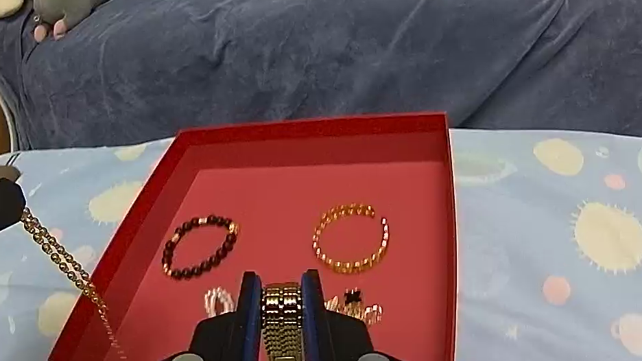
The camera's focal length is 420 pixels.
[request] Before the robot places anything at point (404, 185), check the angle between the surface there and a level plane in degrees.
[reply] 1
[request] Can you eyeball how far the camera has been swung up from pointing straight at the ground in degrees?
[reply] 47
